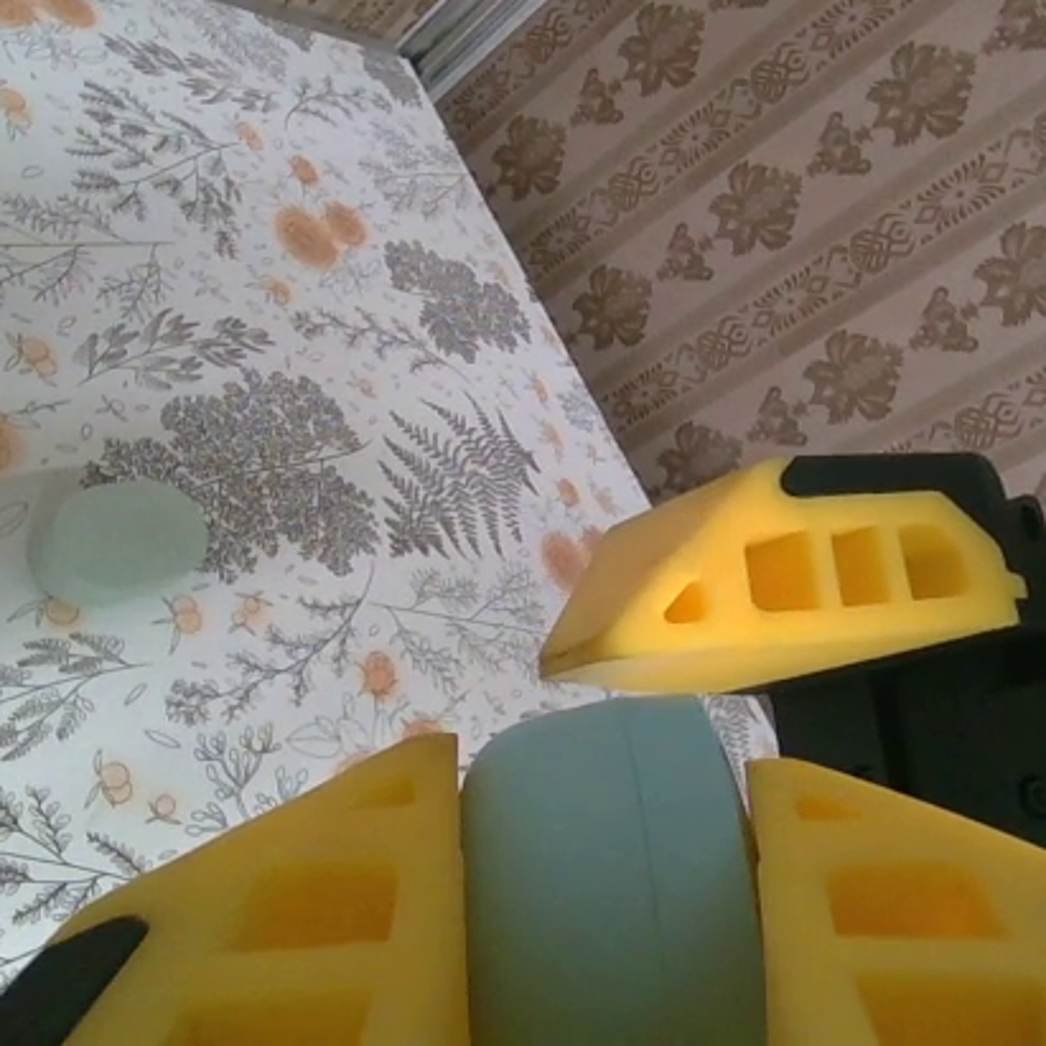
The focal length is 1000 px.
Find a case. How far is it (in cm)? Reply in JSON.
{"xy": [614, 920], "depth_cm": 6.9}
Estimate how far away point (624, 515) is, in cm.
67.7
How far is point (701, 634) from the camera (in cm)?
12.0
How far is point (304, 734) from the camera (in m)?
0.395
